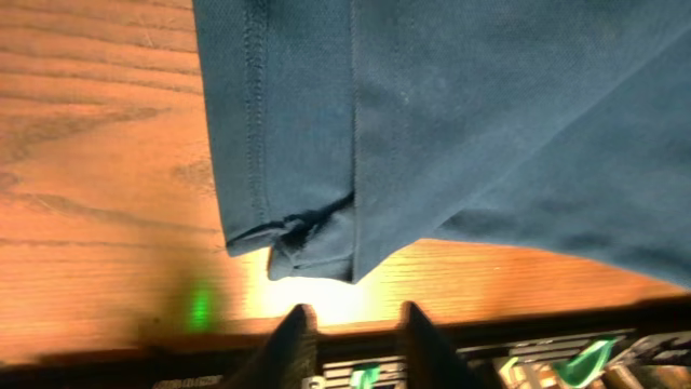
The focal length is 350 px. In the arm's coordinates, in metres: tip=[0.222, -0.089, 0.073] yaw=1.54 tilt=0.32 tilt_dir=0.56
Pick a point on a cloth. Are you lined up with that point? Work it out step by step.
Cloth: pixel (471, 120)
Going straight down, the gripper lands at: (313, 147)
Gap right in the picture ≈ 0.071 m
Gap up in the picture ≈ 0.010 m
Picture right, in the arm's axes = (cos(yaw), sin(yaw)) = (cos(1.54), sin(1.54)) = (0.031, 1.000)
Picture up, in the arm's axes = (-sin(yaw), cos(yaw)) = (-1.000, 0.031)
Move = gap right · picture right + gap up · picture up = 0.071 · (0.031, 1.000) + 0.010 · (-1.000, 0.031) = (-0.008, 0.071) m
New position = tip + move = (0.222, -0.089) + (-0.008, 0.071) = (0.214, -0.018) m
Distance to move = √((-0.008)² + 0.071²) = 0.071 m
Lined up (within 0.02 m)? 0.071 ≥ 0.02, so no
